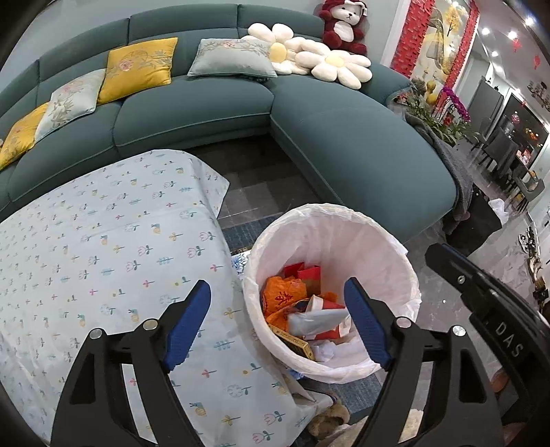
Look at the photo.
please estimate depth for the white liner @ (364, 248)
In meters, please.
roughly 0.35 m
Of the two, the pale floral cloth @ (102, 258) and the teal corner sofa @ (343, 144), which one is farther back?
the teal corner sofa
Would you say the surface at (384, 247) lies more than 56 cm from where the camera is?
no
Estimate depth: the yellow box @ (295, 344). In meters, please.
roughly 0.29 m
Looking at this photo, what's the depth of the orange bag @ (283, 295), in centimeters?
roughly 37 cm
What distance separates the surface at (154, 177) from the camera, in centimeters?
roughly 35 cm
